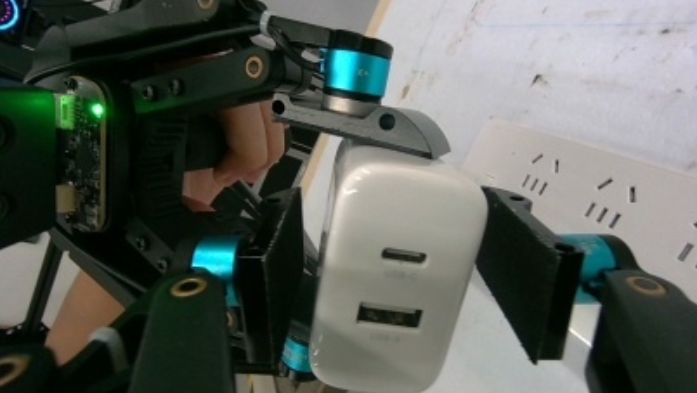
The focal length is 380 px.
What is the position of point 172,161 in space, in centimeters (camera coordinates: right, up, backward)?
(-5.4, 1.1, -11.5)

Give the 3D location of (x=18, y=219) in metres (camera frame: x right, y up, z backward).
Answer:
(-0.080, -0.005, -0.091)

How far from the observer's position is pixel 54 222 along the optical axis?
10.0cm

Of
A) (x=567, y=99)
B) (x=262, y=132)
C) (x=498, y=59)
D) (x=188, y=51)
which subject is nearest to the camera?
(x=188, y=51)

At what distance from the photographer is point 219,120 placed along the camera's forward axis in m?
0.145

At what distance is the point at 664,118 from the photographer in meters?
0.193

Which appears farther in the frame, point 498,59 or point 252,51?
point 498,59

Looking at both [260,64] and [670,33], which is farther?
[670,33]

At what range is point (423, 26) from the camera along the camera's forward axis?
41.8cm

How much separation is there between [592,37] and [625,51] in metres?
0.028

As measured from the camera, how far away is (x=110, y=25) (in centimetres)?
8.8

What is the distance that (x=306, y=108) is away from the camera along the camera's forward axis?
0.247 feet

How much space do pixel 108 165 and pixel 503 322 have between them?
0.230 meters

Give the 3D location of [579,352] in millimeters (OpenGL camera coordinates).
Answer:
(121, -82, -196)

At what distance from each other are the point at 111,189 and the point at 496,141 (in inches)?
8.69

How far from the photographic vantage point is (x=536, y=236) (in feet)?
0.283

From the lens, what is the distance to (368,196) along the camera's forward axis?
5.6 cm

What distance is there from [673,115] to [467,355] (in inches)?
7.22

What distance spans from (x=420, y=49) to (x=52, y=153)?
384 millimetres

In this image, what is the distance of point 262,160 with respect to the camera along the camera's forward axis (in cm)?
16.2

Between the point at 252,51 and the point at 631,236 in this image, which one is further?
the point at 631,236

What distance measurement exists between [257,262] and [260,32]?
50 millimetres

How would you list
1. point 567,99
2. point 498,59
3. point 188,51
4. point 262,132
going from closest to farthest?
point 188,51 → point 262,132 → point 567,99 → point 498,59
